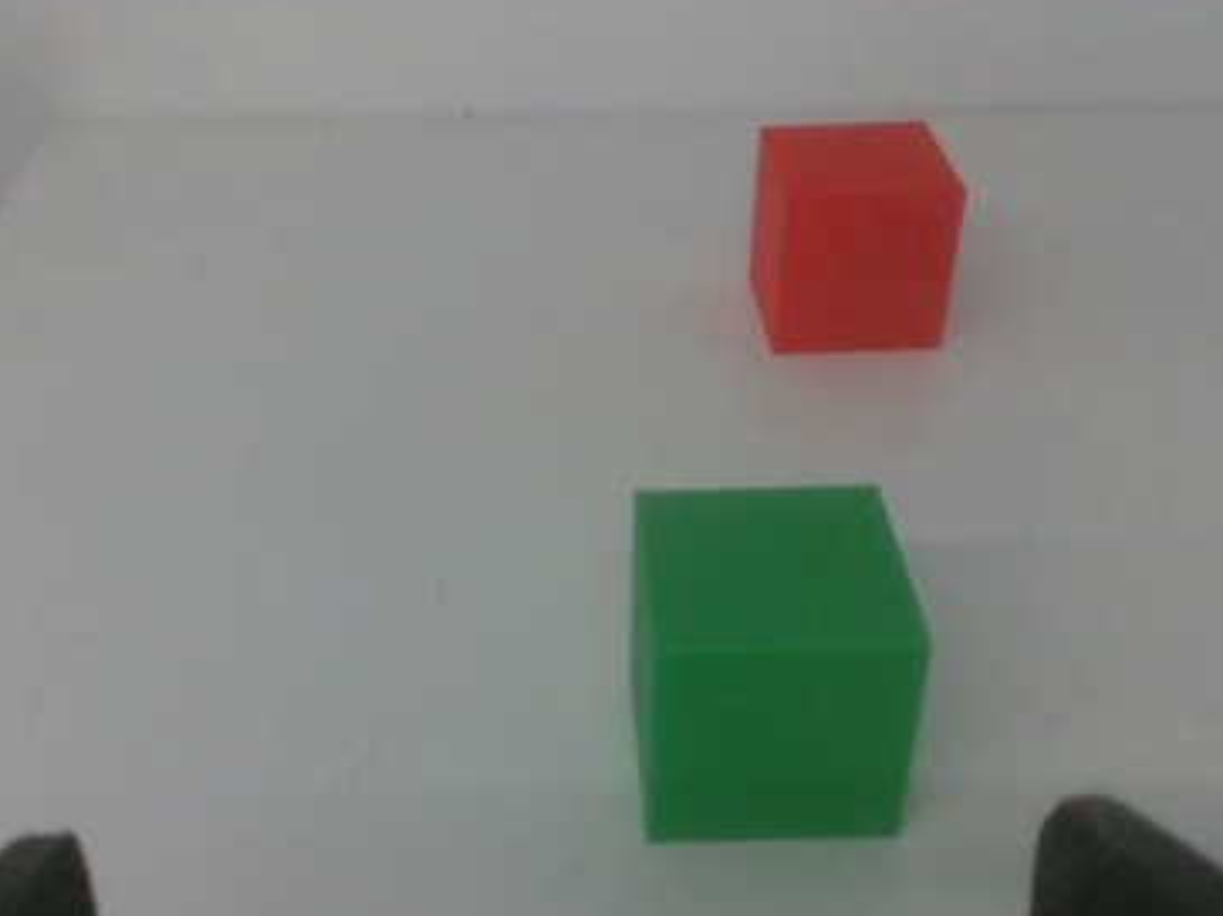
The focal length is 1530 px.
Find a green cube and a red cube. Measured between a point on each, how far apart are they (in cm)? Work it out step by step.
Green cube: pixel (782, 633), depth: about 26.7 cm
Red cube: pixel (856, 180), depth: about 42.5 cm
Gap in the image plane: about 12.5 cm
Depth gap = 42.5 - 26.7 = 15.8 cm
Distance = sqrt(gap in the image plane^2 + depth gap^2) = sqrt(12.5^2 + 15.8^2) = 20.1 cm
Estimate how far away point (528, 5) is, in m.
0.590
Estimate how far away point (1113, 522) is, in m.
0.383
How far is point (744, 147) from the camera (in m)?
0.592
